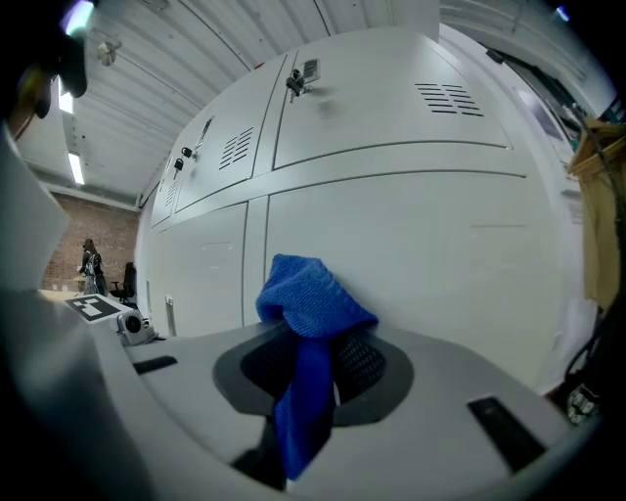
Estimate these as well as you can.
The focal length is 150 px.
hey which is further back, pixel 387,335 or pixel 202,149
Pixel 202,149

Along the viewing direction, how far away is the cloth seen at 311,299?
8.1 cm

Which is the more faraway one, pixel 253,213 or pixel 442,237?
Pixel 253,213

